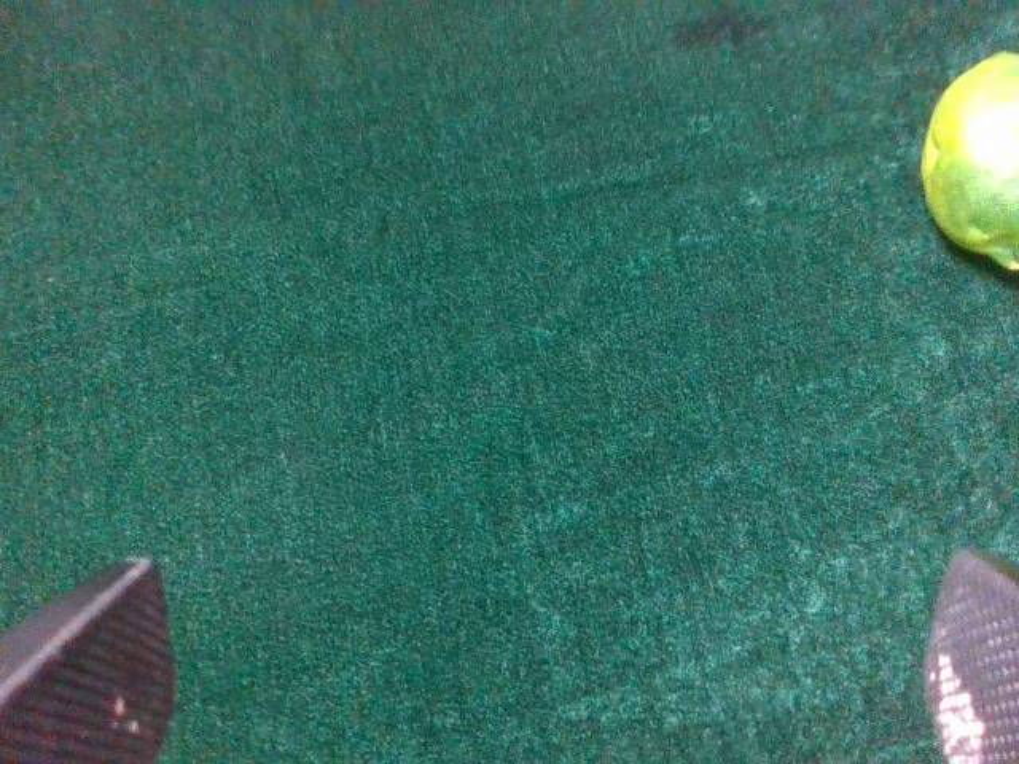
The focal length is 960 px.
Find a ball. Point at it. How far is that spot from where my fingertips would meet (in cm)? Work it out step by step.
Where the fingertips would meet: pixel (545, 623), depth: about 12.4 cm
Ball: pixel (972, 147), depth: about 38.5 cm
Ahead = object depth - fingertip depth = 38.5 - 12.4 = 26.1 cm
Right of the fingertips: about 17.5 cm
Down from the fingertips: about -12.5 cm
Straight-line distance = sqrt(ahead^2 + right^2 + down^2) = sqrt(26.1^2 + 17.5^2 + (-12.5)^2) = 33.8 cm
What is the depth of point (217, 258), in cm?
42.5
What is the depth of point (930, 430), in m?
0.40
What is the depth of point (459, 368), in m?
0.41
